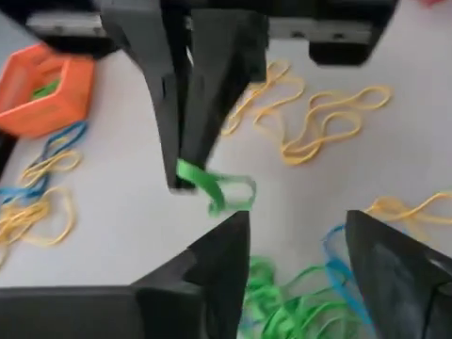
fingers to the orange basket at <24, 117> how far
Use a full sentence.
From the fingertips, the distance to the orange basket at <24, 117> comes to 17.2 in.
